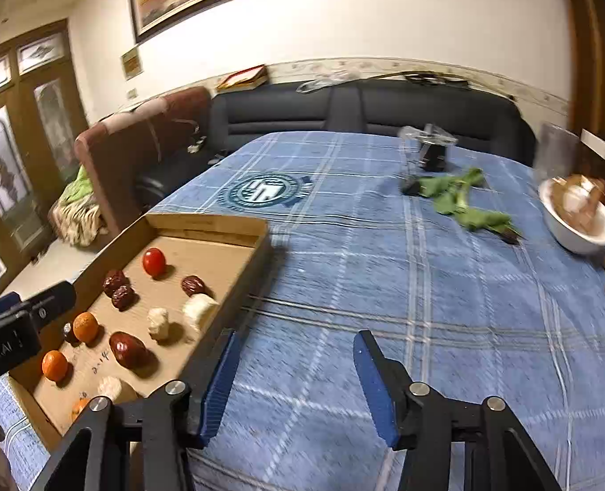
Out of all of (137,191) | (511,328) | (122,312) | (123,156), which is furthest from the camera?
(137,191)

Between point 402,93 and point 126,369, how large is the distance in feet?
4.509

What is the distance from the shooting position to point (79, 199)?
1.658 metres

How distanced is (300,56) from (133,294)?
1.613 meters

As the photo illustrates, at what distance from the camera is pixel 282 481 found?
12.2 cm

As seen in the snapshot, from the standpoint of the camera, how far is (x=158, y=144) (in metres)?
1.380

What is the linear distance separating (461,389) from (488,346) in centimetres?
5.1

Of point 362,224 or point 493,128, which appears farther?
point 493,128

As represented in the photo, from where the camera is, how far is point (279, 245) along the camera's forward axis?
31.3 centimetres

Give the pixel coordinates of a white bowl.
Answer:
[578,220]

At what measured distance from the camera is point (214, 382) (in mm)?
74

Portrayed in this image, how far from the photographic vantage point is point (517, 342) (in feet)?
0.576

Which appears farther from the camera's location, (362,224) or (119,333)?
(362,224)

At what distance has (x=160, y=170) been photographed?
1334 millimetres

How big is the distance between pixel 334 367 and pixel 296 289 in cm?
8.9

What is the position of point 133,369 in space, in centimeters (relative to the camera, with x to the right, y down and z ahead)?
(-14.8, 10.6, 18.6)

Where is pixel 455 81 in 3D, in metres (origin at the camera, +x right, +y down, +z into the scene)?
(0.773, -0.846, 1.030)

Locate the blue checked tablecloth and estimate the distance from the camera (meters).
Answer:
[388,269], 0.262 meters

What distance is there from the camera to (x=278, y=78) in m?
1.454
